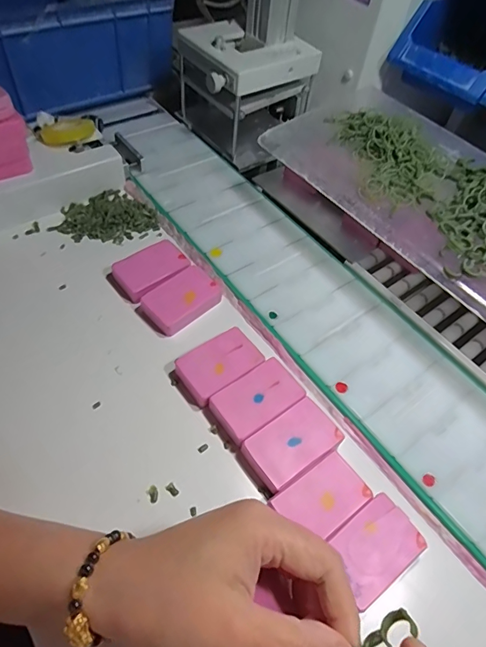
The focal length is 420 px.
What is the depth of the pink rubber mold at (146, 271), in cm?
42.3
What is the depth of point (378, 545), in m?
0.285
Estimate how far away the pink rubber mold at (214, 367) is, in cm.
36.8
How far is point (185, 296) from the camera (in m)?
0.394
